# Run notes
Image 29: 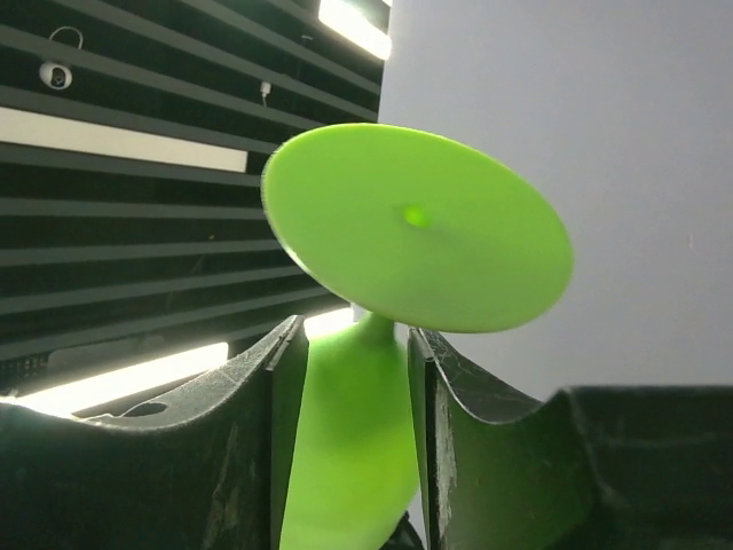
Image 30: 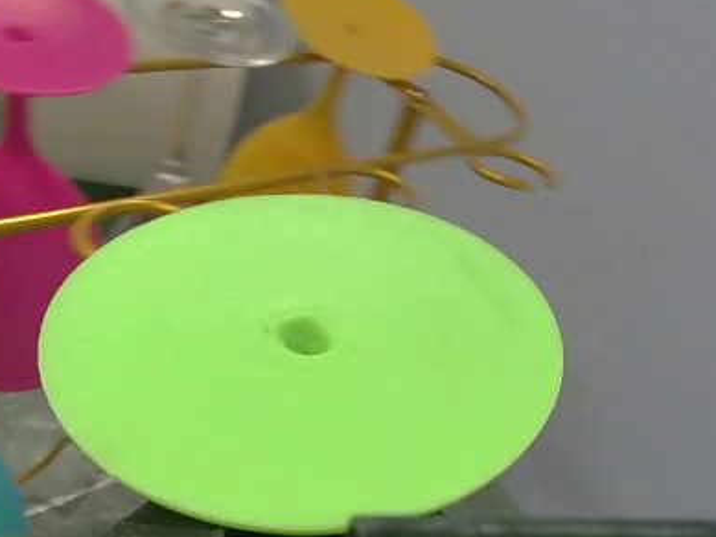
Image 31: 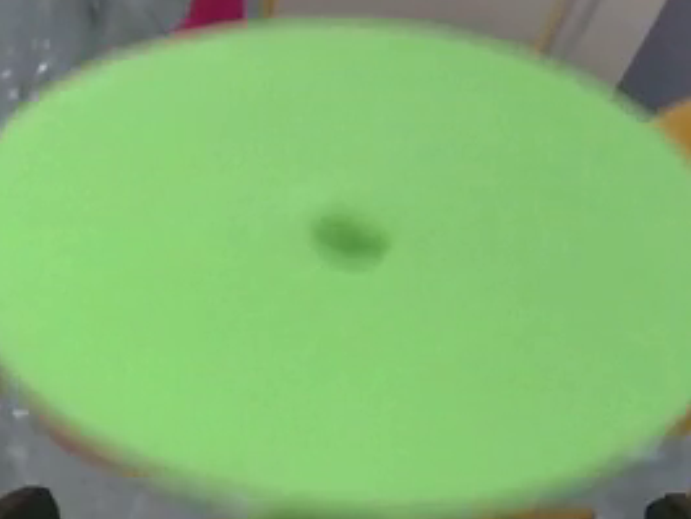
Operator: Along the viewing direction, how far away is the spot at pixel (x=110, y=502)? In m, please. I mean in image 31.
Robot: 0.441
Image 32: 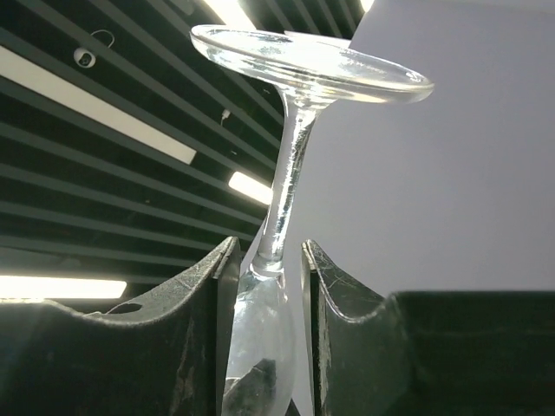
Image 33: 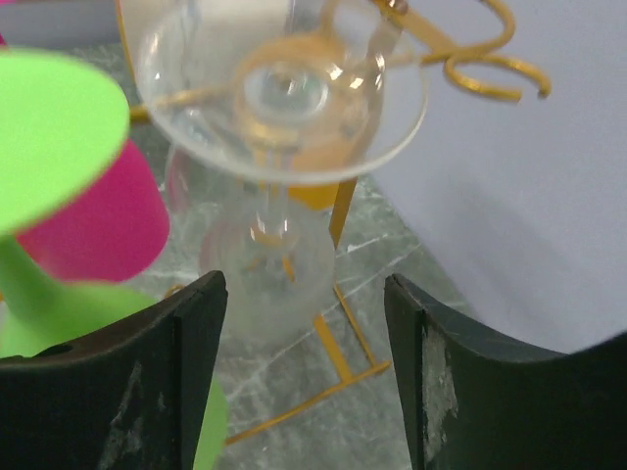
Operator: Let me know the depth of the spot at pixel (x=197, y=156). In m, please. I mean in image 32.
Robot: 2.042
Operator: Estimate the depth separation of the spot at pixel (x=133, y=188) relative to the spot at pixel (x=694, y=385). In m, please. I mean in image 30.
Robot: 0.187
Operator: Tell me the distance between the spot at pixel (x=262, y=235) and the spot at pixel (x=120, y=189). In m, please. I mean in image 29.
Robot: 0.738
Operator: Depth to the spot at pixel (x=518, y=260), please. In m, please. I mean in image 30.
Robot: 0.551
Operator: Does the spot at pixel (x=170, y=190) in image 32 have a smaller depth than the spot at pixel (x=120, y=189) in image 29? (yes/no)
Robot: No
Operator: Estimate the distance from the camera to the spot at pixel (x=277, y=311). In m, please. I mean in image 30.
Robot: 0.110
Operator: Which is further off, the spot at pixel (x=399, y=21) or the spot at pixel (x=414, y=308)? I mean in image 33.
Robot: spot at pixel (x=399, y=21)
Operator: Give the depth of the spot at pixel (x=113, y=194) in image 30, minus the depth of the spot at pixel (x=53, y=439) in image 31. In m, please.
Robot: 0.241
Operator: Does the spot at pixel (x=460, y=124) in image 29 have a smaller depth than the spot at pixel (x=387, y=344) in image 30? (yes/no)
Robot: No
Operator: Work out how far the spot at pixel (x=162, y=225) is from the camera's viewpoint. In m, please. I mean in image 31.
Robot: 0.100
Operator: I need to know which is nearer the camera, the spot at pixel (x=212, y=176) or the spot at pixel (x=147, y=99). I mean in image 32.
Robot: spot at pixel (x=147, y=99)
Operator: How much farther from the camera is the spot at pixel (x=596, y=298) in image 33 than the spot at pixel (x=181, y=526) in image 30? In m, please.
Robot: 0.249
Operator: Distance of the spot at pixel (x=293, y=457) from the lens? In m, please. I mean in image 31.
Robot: 0.081
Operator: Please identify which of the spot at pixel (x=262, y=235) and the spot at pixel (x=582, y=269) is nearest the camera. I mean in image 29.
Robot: spot at pixel (x=582, y=269)
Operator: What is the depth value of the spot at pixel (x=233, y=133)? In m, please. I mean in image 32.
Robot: 2.184
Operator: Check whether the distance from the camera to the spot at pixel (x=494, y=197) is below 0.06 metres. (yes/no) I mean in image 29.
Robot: No
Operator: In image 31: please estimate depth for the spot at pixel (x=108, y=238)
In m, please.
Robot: 0.098
